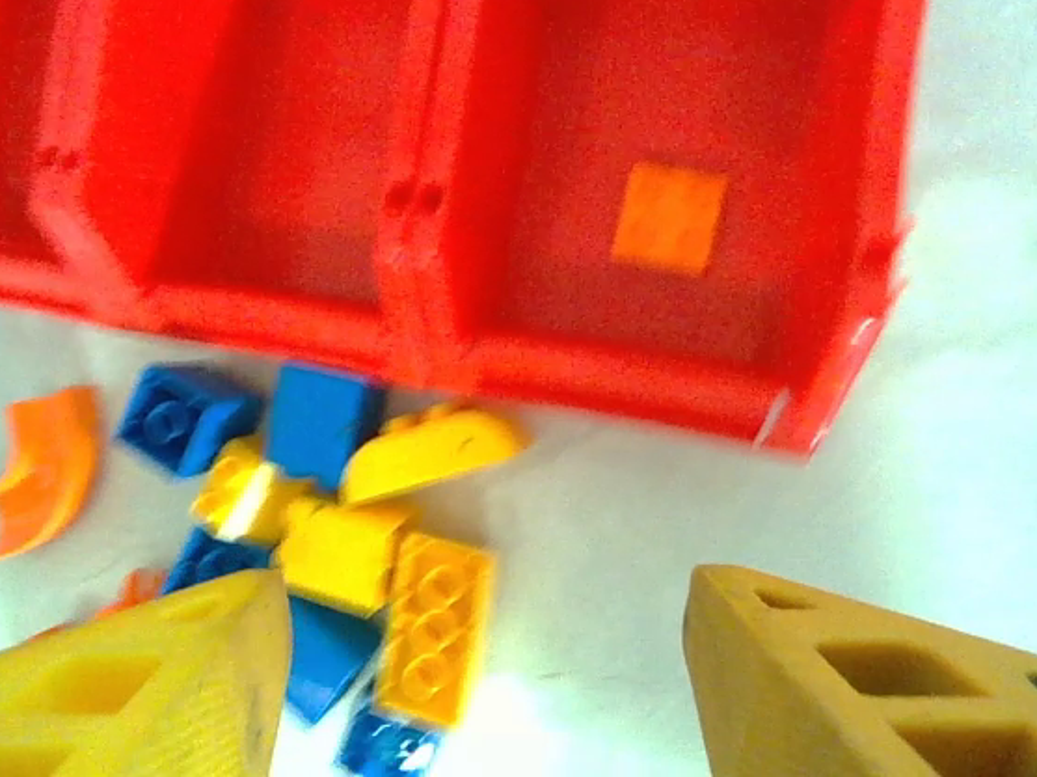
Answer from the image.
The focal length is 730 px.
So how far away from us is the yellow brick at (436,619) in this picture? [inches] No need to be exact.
10 inches
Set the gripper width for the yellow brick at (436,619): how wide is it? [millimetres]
36 millimetres
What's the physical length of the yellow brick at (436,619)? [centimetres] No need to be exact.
6 centimetres
